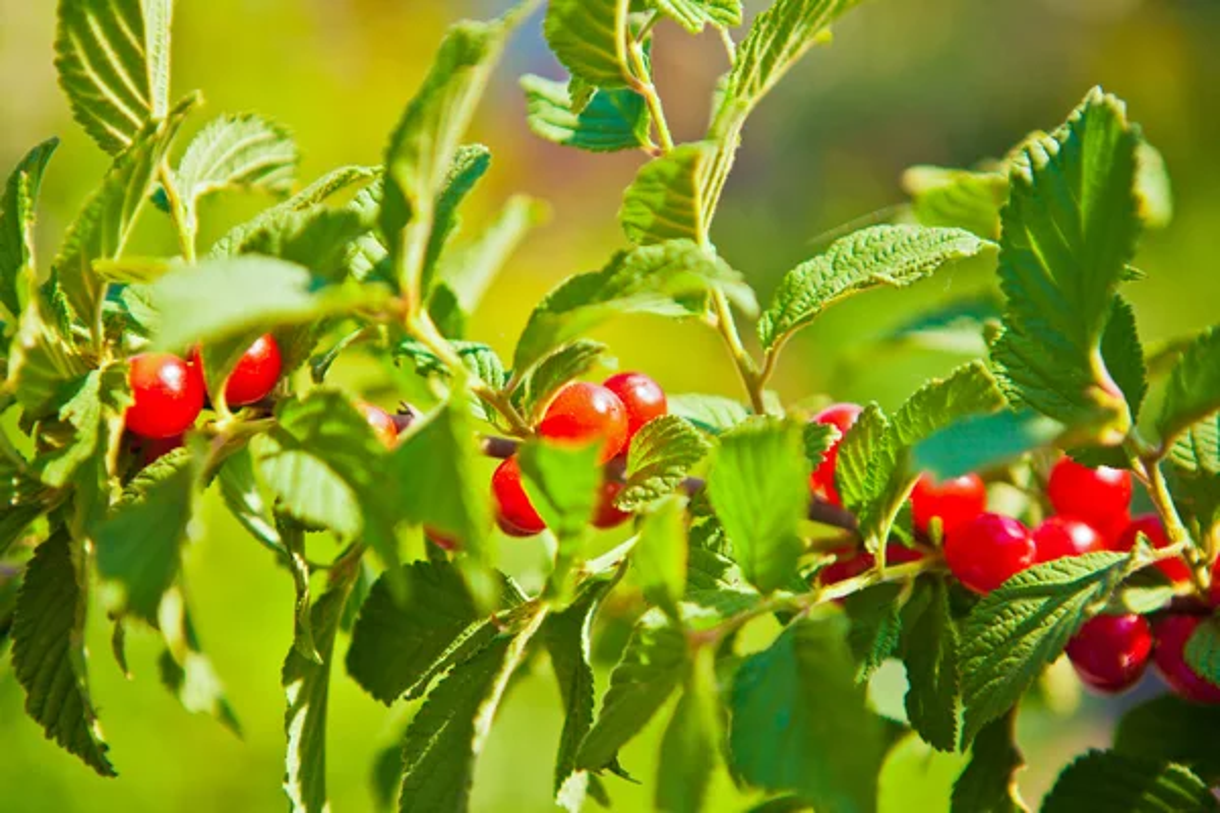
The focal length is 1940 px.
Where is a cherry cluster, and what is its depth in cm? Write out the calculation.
Pixel: (582, 427)
Opposite edges: (501, 527), (647, 377)
Apparent size = sqrt((647 - 501)^2 + (527 - 377)^2) = 209 px
Real size: about 2.7 cm
Depth = focal length * real size / apparent size = 1940 * 2.7 / 209 = 25.1 cm
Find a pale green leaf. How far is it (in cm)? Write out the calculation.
Pixel: (863, 271)
Opposite edges: (759, 320), (968, 232)
Apparent size = sqrt((968 - 759)^2 + (320 - 232)^2) = 227 px
Real size: about 2.9 cm
Depth = focal length * real size / apparent size = 1940 * 2.9 / 227 = 24.8 cm
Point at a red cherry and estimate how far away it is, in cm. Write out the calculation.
Pixel: (830, 458)
Opposite edges: (826, 498), (842, 405)
Apparent size = sqrt((842 - 826)^2 + (498 - 405)^2) = 94 px
Real size: about 1.3 cm
Depth = focal length * real size / apparent size = 1940 * 1.3 / 94 = 26.8 cm
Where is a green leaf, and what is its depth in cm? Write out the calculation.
Pixel: (1066, 265)
Opposite edges: (1054, 415), (1094, 90)
Apparent size = sqrt((1094 - 1054)^2 + (415 - 90)^2) = 327 px
Real size: about 3.8 cm
Depth = focal length * real size / apparent size = 1940 * 3.8 / 327 = 22.5 cm
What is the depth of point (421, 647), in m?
0.255
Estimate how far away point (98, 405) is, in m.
0.232
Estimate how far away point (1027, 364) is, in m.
0.231
